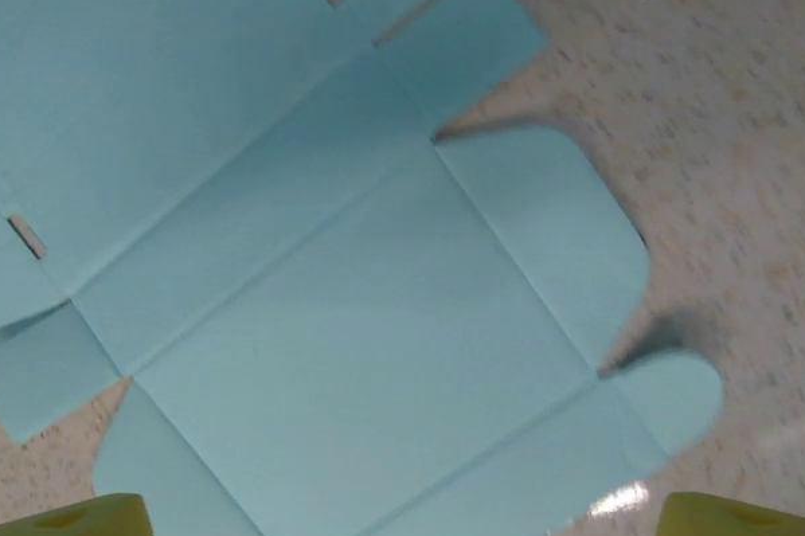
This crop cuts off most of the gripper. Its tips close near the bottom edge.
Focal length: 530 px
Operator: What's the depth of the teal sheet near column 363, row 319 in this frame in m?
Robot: Approximately 0.193 m.
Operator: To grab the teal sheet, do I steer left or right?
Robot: Left, as far as I can tell.
